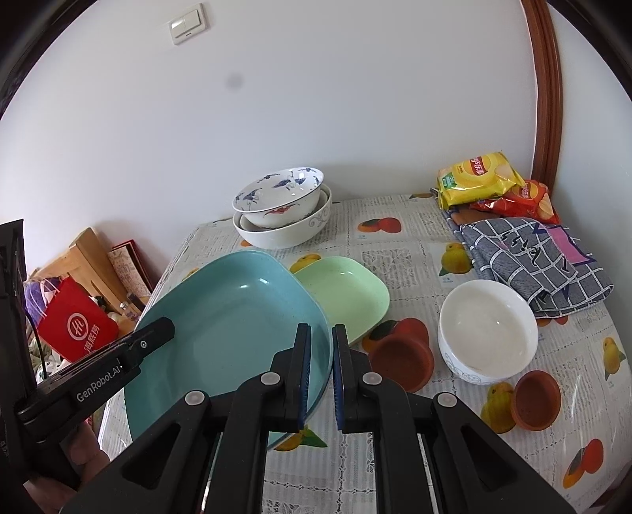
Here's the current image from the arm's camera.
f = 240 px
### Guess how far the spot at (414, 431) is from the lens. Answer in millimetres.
51 millimetres

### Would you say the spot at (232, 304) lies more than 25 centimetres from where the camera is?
No

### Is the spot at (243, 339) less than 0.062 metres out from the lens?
No

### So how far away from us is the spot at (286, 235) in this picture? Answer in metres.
0.396 metres

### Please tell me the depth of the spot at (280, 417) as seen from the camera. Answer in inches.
2.5 inches

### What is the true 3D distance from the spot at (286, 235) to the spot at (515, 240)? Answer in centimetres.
38.2 centimetres

